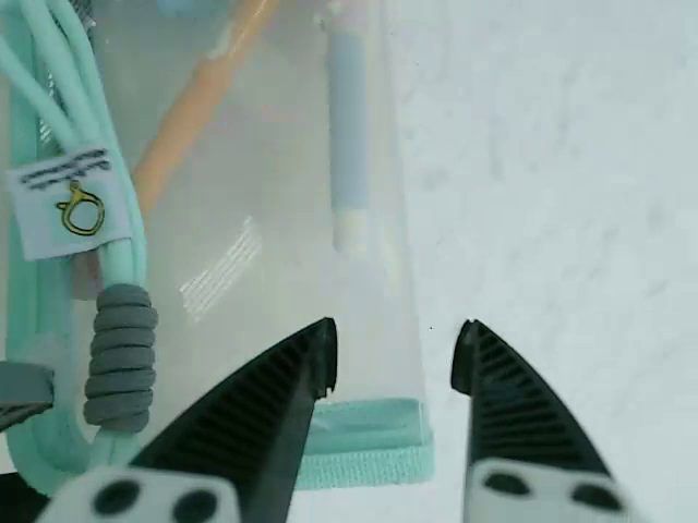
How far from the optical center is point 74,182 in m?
0.153

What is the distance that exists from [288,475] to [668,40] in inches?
8.52

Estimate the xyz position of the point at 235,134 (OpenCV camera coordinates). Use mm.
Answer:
(-53, -54, 207)

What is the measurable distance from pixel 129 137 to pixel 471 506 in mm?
191

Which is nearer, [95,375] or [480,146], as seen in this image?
[95,375]

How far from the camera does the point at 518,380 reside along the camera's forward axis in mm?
105

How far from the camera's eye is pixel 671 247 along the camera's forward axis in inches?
9.14

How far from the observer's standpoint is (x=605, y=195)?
222mm

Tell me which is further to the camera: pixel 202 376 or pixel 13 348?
pixel 202 376

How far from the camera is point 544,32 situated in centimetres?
19.6

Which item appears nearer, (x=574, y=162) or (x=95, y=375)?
(x=95, y=375)

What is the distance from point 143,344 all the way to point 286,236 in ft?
0.314

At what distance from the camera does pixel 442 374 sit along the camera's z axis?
0.823 ft

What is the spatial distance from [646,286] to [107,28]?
0.260 m

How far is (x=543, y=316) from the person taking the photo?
0.796 feet

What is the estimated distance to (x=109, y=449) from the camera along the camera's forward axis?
0.415 feet

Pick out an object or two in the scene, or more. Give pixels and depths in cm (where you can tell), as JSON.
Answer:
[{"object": "clasp", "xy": [80, 210], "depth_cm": 15.4}, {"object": "grey ribbed wrap", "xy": [121, 349]}, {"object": "orange pencil", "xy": [187, 121], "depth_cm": 20.2}, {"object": "blue pen", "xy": [349, 143]}, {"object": "pouch", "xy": [274, 196], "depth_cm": 21.7}, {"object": "table", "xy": [567, 163], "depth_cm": 21.6}]

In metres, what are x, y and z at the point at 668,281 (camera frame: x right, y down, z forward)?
(0.148, 0.009, 0.237)
